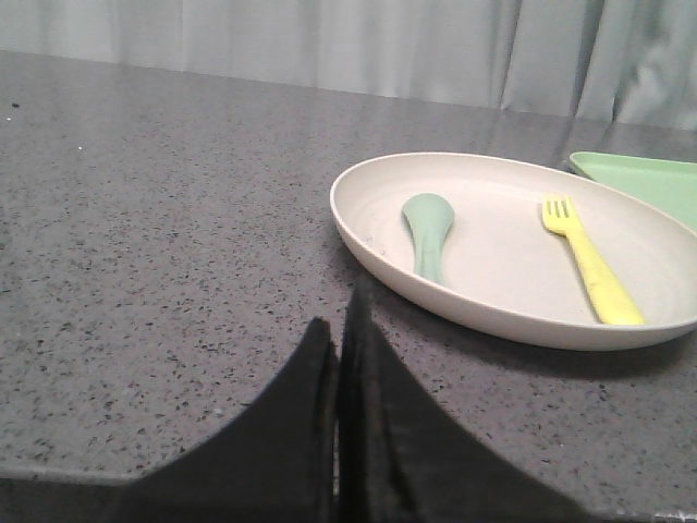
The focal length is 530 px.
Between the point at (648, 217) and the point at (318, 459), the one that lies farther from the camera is the point at (648, 217).
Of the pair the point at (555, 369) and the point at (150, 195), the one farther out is the point at (150, 195).
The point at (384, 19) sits 70.8 cm from the camera.
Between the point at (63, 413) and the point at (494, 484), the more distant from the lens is the point at (63, 413).
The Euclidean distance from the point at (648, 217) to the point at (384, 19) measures 46.5 cm.
